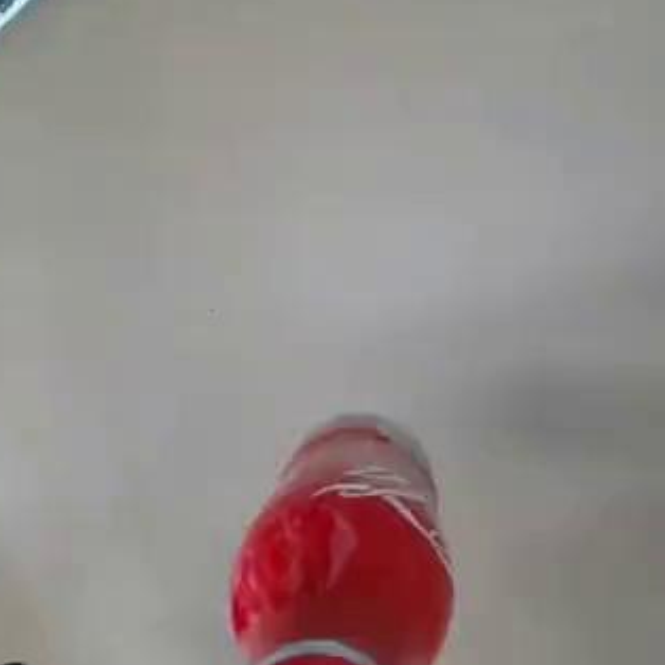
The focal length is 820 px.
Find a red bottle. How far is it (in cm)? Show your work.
Location: (342, 585)
Edges: (235, 637), (435, 656)
Span in pixels = √((435 - 235)² + (656 - 637)²) = 201 px
Real span ≈ 4.5 cm
Distance from the camera = focal length × real span / span in pixels = 820 × 4.5 / 201 = 18.4 cm
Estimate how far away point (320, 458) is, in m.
0.228
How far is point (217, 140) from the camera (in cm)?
60.9
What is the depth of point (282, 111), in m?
0.562
